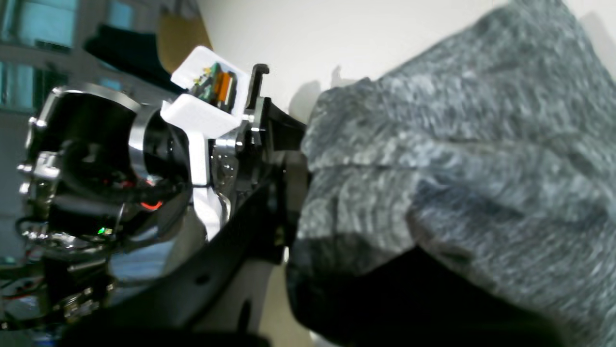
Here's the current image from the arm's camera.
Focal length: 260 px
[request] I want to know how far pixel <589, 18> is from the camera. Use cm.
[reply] 13.9 centimeters.
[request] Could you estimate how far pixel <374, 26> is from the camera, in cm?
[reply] 24.8 centimeters.
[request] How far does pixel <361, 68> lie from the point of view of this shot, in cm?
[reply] 25.3 centimeters.
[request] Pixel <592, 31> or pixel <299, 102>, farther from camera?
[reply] Pixel <299, 102>.
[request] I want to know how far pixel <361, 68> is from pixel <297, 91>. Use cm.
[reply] 9.4 centimeters.
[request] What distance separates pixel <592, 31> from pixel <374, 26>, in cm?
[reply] 15.5 centimeters.
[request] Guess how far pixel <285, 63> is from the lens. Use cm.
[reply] 34.7 centimeters.
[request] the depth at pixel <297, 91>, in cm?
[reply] 32.2 centimeters.
